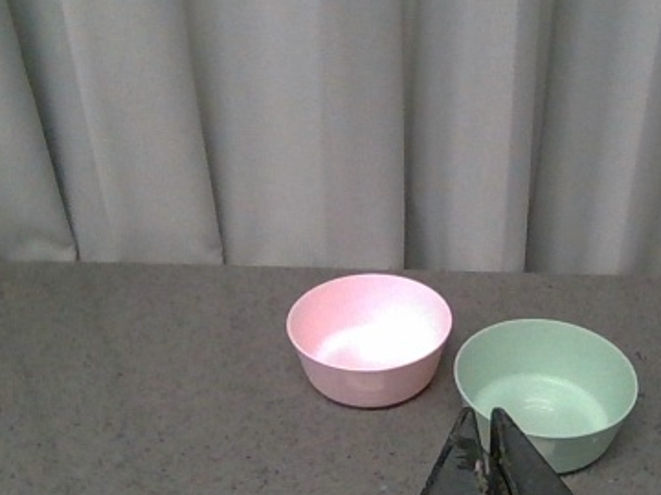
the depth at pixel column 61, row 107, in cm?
About 65 centimeters from the camera.
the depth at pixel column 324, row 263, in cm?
About 69 centimeters from the camera.
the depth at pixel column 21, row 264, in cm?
About 73 centimeters from the camera.
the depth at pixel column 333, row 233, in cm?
About 67 centimeters from the camera.
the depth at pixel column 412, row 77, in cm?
About 62 centimeters from the camera.
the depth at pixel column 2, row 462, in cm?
About 50 centimeters from the camera.
